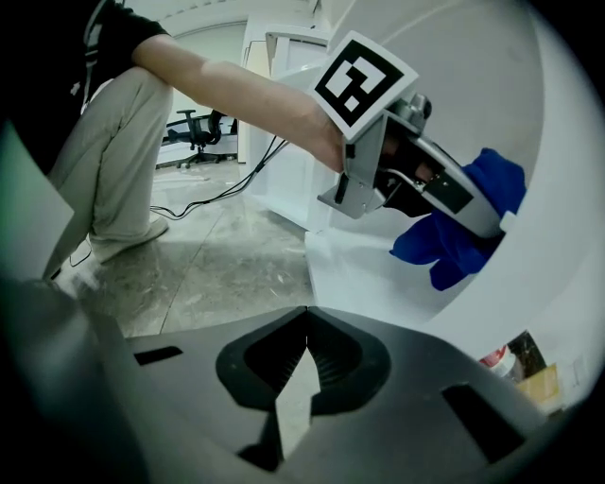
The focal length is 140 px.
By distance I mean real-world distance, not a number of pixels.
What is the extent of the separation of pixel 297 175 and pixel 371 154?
0.893ft

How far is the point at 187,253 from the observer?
30.3 centimetres

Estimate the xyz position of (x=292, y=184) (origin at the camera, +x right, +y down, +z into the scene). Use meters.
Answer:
(-0.028, -0.141, 0.360)

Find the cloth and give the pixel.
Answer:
[451, 245]

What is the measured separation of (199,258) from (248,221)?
19.6cm

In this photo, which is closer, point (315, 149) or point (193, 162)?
point (315, 149)

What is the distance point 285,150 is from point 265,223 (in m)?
0.22

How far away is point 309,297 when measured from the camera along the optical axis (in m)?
0.25

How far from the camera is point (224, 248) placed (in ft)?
1.10

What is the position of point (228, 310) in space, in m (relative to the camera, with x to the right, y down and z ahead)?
(-0.127, 0.123, 0.211)

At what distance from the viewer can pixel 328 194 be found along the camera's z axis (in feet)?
0.57

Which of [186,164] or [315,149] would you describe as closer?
[315,149]

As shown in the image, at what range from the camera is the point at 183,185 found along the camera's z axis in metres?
0.78

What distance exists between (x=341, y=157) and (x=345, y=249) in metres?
0.17

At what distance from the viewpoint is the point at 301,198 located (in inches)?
14.08

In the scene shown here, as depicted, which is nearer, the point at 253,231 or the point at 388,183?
the point at 388,183

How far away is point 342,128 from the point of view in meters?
0.09

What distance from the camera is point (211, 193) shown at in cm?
66.0
